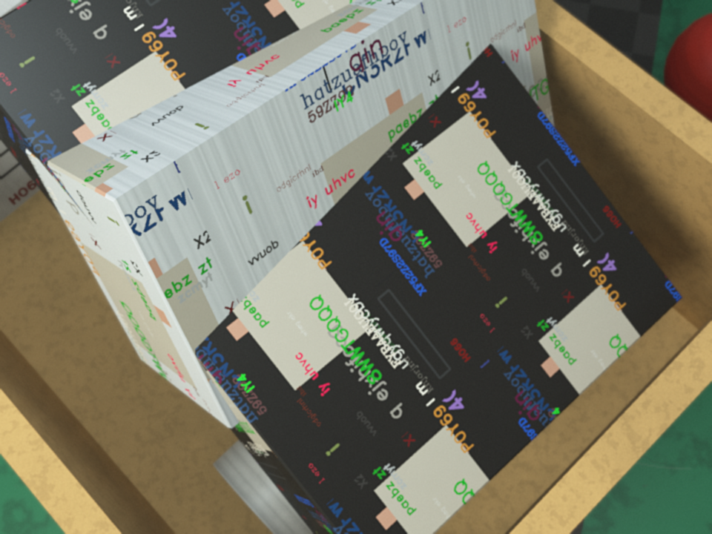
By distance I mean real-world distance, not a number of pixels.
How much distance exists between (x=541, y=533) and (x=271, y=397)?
9.4cm

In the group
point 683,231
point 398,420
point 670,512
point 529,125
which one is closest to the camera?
point 398,420

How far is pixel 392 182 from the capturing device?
0.314 metres

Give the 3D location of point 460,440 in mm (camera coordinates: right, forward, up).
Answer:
(34, 307, -57)

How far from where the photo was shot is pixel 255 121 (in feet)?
0.906

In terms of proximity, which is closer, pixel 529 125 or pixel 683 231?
pixel 529 125

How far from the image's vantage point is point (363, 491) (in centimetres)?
29.6

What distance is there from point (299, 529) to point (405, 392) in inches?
3.55

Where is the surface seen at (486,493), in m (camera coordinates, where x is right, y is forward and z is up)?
(0.057, 0.413, -0.100)

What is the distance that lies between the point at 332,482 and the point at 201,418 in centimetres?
15.1

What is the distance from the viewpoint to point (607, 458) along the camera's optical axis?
301mm

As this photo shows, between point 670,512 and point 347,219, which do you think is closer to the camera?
point 347,219

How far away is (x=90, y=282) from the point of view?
18.03 inches

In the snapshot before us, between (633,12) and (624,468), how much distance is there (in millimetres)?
291

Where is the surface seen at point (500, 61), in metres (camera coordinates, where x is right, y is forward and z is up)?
(0.051, 0.332, 0.073)

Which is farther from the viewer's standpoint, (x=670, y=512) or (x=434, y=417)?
(x=670, y=512)

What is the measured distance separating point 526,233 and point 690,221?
9.0cm

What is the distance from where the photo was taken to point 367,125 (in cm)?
30.6

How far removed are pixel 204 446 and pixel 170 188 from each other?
19.3 centimetres

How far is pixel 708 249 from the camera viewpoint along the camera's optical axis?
37.9cm

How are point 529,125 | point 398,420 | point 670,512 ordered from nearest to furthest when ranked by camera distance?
point 398,420
point 529,125
point 670,512

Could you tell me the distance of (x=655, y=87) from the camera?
0.349 metres

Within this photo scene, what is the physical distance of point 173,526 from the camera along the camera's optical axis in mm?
415
